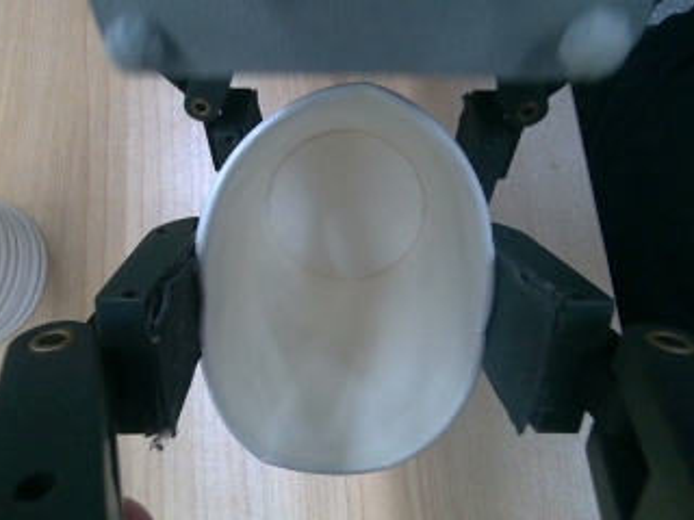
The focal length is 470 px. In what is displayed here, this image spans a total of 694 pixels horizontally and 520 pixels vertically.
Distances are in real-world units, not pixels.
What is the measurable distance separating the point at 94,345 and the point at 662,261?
254 mm

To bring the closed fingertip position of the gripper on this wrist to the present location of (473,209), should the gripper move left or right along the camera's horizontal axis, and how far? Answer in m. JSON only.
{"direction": "right", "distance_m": 0.026}

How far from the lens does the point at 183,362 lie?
0.09 m

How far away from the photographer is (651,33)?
0.31 m

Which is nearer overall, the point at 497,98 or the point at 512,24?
the point at 512,24

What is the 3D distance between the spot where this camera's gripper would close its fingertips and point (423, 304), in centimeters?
2.1

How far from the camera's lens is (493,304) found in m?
0.10

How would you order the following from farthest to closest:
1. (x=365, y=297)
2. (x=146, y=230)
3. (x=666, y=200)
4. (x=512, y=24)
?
(x=666, y=200) → (x=146, y=230) → (x=365, y=297) → (x=512, y=24)

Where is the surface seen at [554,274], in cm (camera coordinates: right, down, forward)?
(3.6, 0.2, 8.6)

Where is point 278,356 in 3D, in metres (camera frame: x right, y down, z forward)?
(-0.016, 0.023, 0.110)

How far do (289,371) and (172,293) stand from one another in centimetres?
3.9

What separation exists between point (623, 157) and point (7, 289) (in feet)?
1.01

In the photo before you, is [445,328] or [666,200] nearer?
[445,328]

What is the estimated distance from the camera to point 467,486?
18.8cm

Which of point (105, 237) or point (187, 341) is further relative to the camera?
point (105, 237)

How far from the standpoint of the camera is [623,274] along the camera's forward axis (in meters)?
0.25

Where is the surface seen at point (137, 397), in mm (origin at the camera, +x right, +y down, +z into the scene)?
(-35, 23, 77)

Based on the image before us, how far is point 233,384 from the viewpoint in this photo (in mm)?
99

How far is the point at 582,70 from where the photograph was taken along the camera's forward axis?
85mm

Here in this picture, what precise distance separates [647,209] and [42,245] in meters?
0.30

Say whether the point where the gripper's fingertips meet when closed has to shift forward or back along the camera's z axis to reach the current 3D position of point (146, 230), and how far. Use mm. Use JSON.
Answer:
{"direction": "forward", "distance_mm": 106}

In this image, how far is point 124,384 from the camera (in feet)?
0.25

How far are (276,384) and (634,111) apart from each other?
10.35 inches

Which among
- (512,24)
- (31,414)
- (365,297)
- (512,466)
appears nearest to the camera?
(31,414)

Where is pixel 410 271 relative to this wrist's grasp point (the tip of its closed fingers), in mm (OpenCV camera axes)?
(17, 1, 10)

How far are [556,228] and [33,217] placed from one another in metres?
0.25

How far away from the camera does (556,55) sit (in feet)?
0.28
